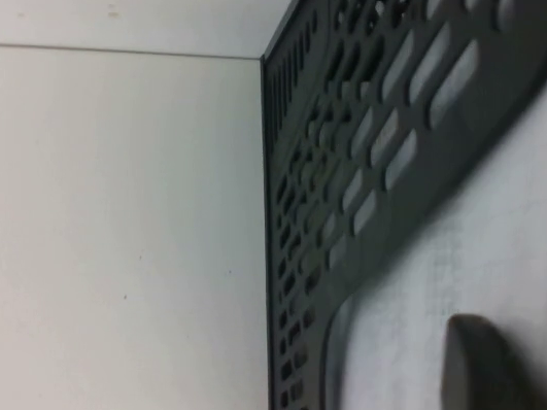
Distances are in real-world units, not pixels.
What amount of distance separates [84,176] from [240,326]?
0.129m

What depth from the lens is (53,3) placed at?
1.029 ft

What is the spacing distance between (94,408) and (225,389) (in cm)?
7.4

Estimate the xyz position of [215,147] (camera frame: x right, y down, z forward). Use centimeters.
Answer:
(-3.6, -3.6, 39.0)

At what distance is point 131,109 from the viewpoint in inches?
15.02

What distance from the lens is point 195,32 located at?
35.5 cm

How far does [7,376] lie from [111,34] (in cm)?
19.9

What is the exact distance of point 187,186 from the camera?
38.4 centimetres

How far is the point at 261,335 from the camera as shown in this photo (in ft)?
1.256

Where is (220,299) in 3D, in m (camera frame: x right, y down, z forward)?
(-0.032, 0.058, 0.380)

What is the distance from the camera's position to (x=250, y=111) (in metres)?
0.398

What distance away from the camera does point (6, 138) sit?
0.364 m

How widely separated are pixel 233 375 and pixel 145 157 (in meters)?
0.142

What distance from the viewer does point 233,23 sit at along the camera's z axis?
342 mm

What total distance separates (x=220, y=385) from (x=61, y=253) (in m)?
0.121

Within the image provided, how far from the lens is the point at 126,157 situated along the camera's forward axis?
1.240 ft

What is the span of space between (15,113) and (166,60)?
0.093 metres

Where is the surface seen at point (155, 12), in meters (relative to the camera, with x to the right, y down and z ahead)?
(-0.062, -0.100, 0.327)
